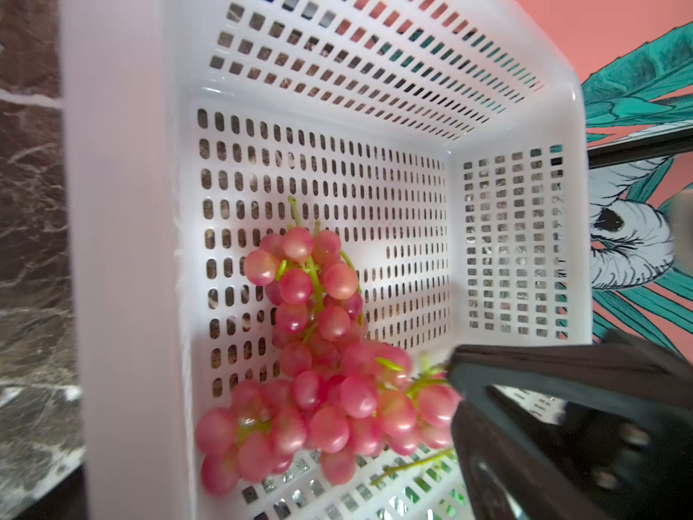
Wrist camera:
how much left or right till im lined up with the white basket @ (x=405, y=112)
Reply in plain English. Lining my fingers up with the white basket @ (x=405, y=112) takes a sideways move of 78 mm right.
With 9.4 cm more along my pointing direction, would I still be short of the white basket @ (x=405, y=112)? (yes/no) Yes.
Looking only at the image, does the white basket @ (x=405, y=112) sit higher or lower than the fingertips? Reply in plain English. The white basket @ (x=405, y=112) is higher in the image.
